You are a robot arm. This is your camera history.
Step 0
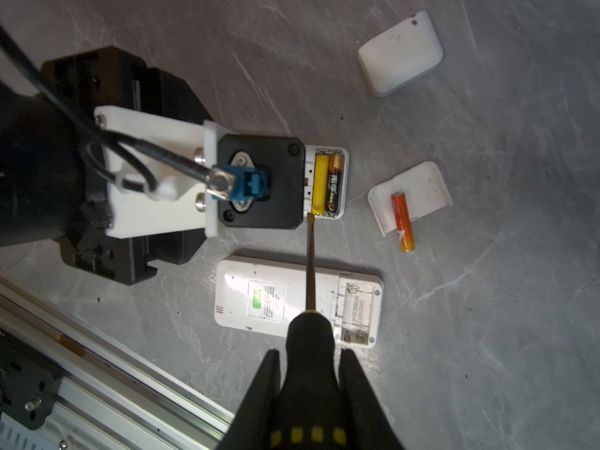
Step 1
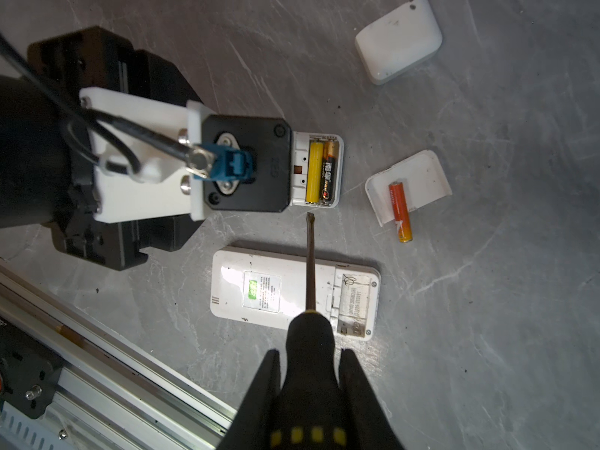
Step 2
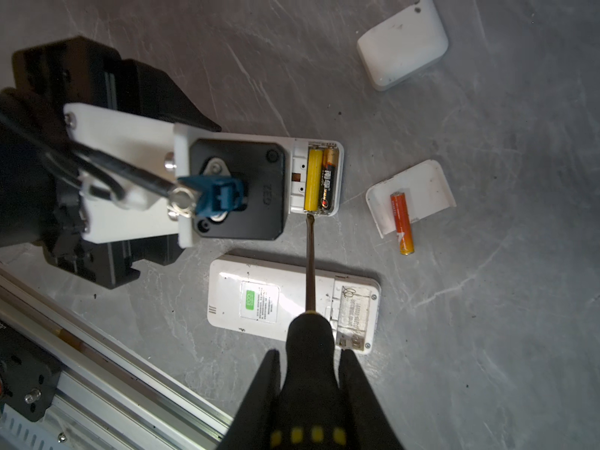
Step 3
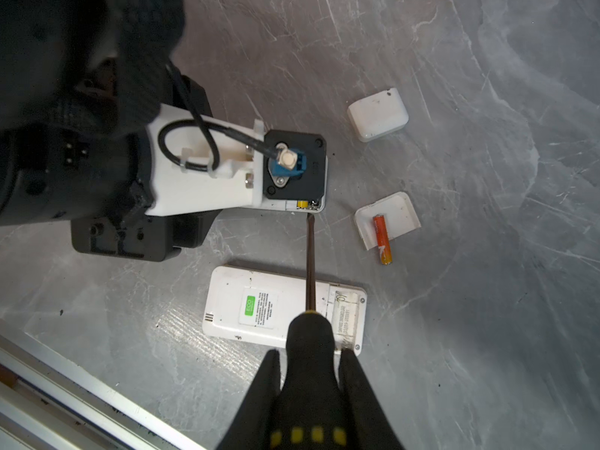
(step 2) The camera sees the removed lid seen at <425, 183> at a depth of 0.18 metres.
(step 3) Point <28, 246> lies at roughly 0.24 metres from the camera.
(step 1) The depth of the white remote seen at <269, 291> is 0.21 metres.
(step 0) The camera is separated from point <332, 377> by 0.08 metres.
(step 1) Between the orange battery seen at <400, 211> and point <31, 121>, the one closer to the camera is point <31, 121>.
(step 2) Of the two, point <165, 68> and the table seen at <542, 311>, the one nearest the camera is the table seen at <542, 311>.
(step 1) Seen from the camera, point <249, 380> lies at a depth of 0.24 metres.
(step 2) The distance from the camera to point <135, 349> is 0.26 metres.
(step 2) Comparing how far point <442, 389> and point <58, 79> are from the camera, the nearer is point <58, 79>.
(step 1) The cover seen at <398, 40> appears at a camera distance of 0.17 metres.
